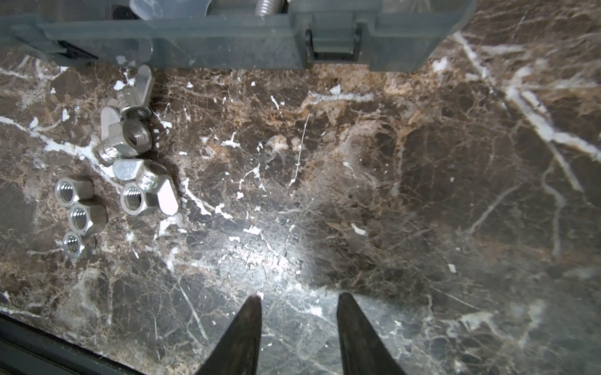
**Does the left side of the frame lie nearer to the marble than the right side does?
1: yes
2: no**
2

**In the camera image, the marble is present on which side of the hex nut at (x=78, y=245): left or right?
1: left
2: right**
2

